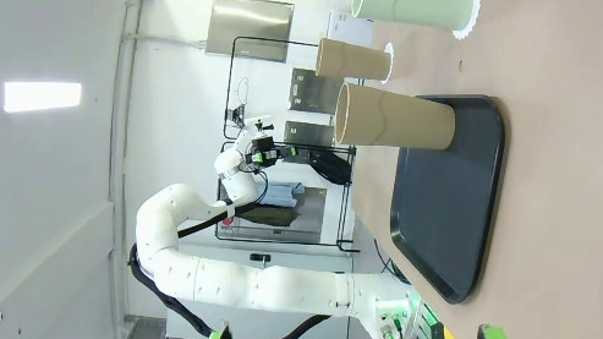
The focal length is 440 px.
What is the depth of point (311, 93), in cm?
415.9
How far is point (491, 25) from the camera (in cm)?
51.0
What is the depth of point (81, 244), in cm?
319.9
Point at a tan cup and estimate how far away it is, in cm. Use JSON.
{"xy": [373, 116], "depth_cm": 56.3}
